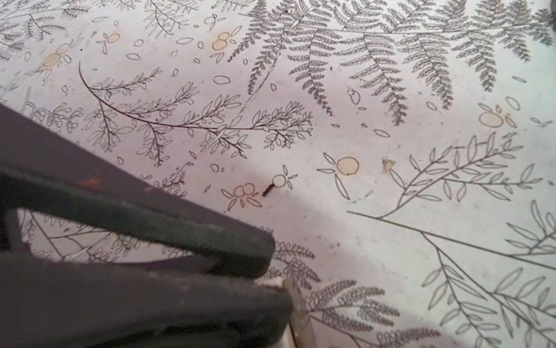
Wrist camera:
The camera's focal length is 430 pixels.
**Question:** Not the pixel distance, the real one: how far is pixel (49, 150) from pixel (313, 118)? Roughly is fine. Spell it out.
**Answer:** twelve centimetres

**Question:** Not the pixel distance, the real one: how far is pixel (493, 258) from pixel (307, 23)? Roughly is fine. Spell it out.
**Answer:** fourteen centimetres

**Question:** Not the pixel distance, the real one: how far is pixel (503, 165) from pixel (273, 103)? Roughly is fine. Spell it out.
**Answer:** ten centimetres

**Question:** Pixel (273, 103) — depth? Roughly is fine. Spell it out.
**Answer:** nineteen centimetres

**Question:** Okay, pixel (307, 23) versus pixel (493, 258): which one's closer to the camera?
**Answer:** pixel (493, 258)

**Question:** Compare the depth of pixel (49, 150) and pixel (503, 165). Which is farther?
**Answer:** pixel (503, 165)

